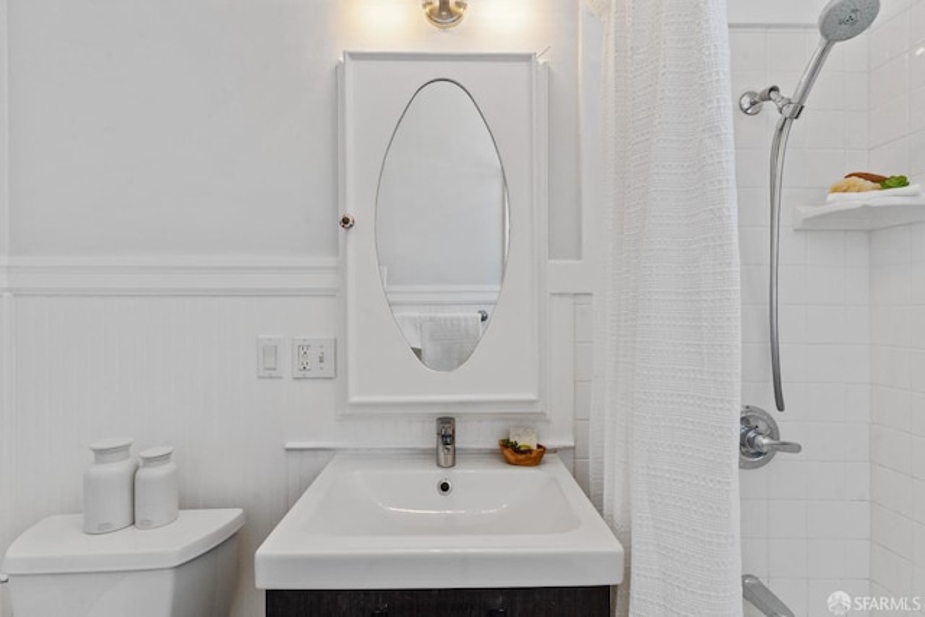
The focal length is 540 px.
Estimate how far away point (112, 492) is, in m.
1.240
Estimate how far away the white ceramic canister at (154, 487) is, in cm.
126.6
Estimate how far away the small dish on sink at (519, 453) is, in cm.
137.7
